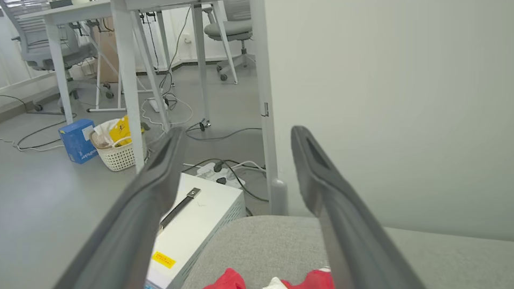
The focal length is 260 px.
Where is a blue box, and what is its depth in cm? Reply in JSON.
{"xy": [74, 134], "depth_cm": 136.5}
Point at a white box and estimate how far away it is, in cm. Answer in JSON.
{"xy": [214, 208], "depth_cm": 71.7}
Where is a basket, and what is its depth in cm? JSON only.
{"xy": [117, 157], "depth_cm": 127.1}
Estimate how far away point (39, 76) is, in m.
2.644
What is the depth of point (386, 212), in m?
0.579
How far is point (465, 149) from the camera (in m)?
0.462
